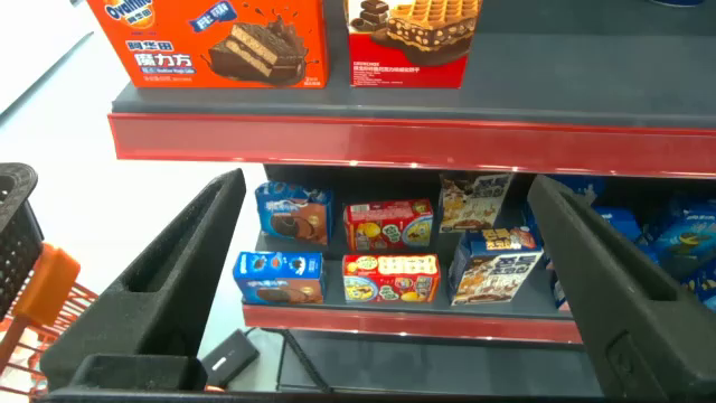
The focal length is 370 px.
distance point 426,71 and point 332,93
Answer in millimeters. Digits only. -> 79
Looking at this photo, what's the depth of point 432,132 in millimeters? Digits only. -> 295
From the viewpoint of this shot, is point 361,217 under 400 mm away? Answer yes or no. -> No.
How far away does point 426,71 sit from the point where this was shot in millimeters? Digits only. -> 302
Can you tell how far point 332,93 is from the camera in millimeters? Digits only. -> 310
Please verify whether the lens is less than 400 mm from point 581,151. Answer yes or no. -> Yes.
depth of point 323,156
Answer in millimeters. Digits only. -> 308
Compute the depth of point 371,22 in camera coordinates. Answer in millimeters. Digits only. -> 274
